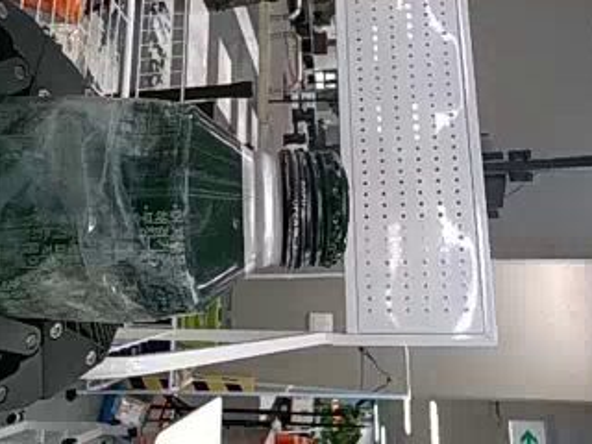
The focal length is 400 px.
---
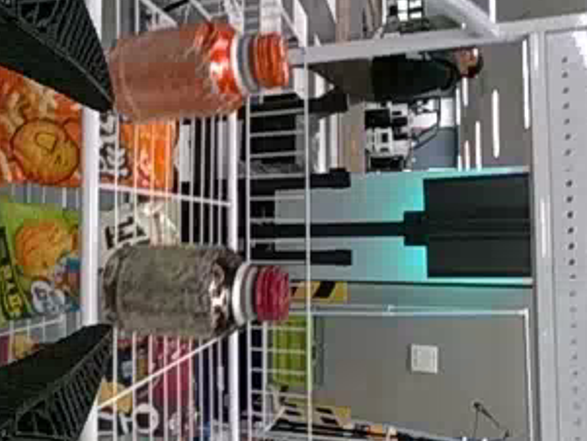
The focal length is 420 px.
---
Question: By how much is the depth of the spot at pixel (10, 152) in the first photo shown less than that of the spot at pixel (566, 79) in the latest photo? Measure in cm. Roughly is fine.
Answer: 35 cm

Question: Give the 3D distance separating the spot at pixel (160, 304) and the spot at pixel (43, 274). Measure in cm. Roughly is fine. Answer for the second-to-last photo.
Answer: 3 cm

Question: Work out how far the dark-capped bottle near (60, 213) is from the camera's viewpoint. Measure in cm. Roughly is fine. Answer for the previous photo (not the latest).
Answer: 9 cm

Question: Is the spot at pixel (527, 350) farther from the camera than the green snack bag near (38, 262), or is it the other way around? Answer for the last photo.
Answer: The spot at pixel (527, 350)

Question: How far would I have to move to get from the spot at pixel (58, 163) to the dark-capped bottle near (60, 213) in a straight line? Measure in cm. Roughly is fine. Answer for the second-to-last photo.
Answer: 1 cm

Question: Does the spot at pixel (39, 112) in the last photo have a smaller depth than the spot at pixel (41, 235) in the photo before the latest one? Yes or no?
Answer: No

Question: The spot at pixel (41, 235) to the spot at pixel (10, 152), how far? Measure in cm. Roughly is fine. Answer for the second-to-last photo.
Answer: 2 cm

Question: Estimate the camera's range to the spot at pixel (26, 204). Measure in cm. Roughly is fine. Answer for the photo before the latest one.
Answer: 9 cm

